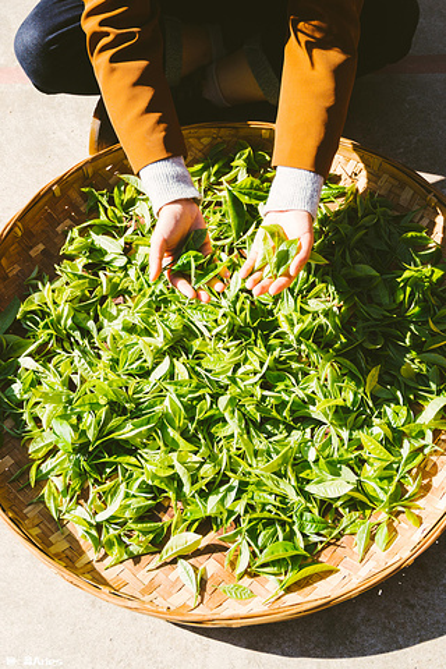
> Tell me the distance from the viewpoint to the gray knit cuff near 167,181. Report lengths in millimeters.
About 1588 millimeters from the camera.
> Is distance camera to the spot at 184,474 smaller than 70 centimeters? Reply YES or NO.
NO
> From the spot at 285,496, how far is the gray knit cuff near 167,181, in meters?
0.547 meters
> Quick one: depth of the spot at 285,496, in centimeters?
It's 154.7 centimeters away.
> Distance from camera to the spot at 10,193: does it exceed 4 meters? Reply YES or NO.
NO
